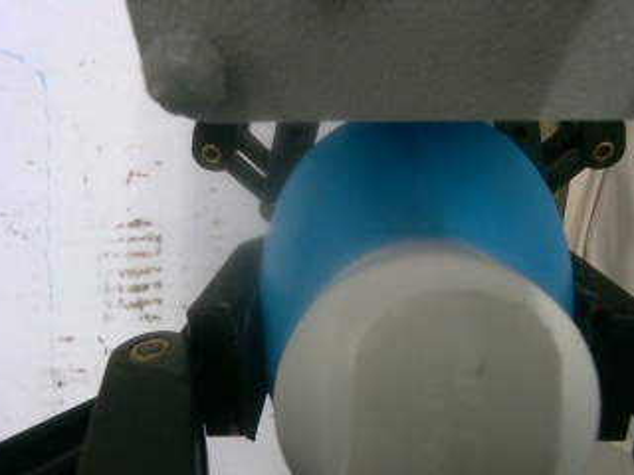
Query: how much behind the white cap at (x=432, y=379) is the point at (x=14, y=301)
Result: ~26cm
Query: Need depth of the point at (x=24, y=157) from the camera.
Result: ~31cm
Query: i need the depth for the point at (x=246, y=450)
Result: ~31cm
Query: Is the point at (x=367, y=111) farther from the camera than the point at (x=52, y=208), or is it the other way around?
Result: the point at (x=52, y=208)
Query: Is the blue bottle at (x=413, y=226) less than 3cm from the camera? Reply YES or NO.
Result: NO
